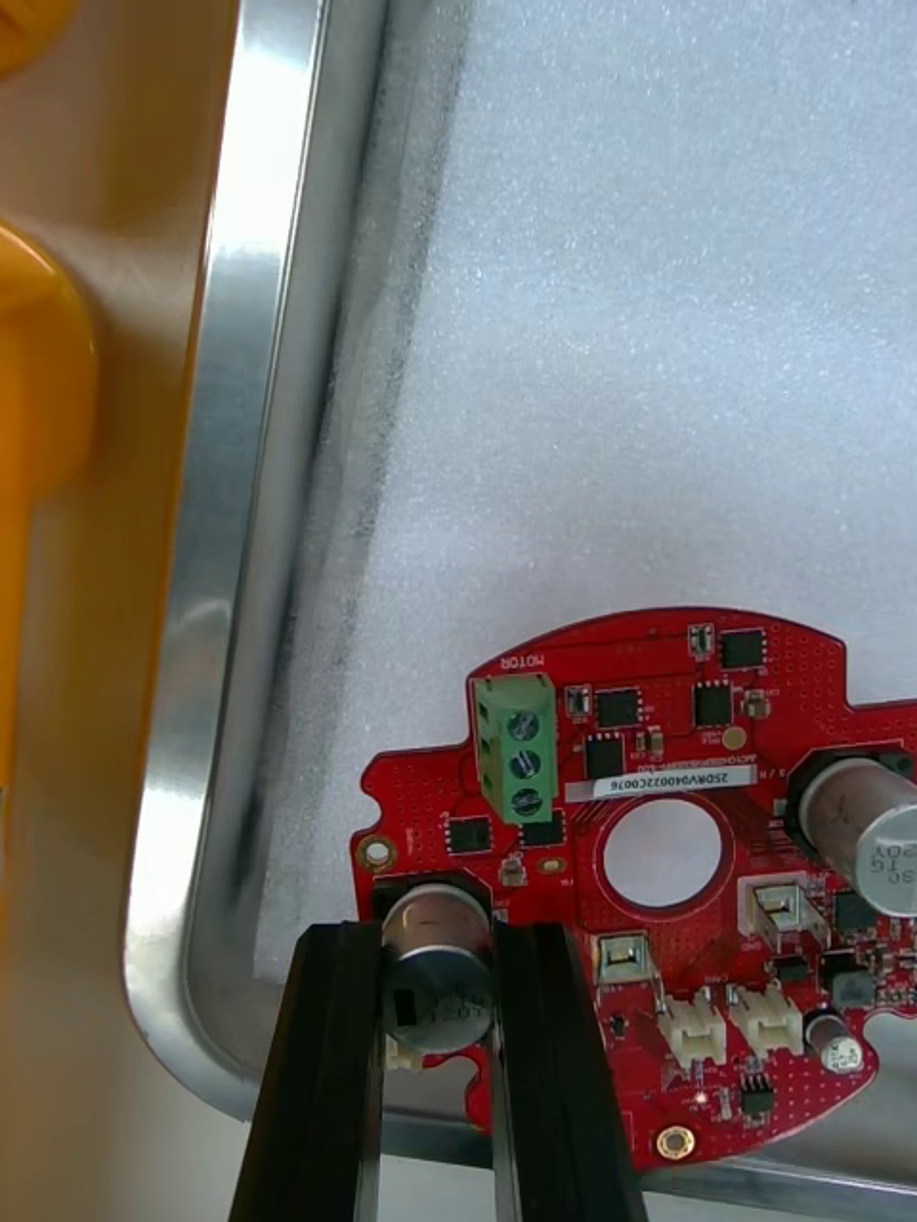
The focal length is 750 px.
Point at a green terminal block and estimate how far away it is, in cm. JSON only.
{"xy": [516, 728], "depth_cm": 10.2}
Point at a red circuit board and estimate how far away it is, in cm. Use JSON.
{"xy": [797, 694], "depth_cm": 11.0}
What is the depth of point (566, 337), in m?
0.126
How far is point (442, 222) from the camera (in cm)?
12.1
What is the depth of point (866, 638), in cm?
14.2
